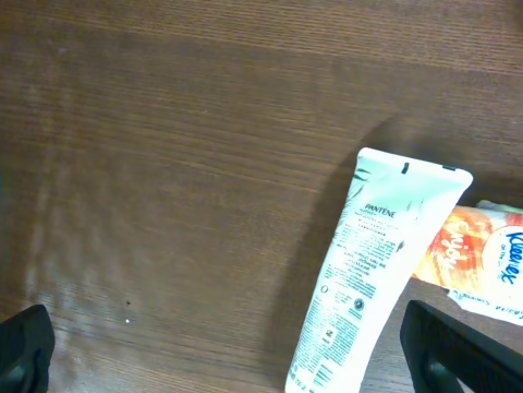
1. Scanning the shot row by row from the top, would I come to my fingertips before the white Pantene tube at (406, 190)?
Nope.
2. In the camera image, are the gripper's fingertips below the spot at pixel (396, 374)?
Nope.
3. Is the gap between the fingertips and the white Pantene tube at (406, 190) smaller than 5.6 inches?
Nope.
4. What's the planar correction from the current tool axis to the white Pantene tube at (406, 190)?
4.6 inches right; 1.0 inches down.
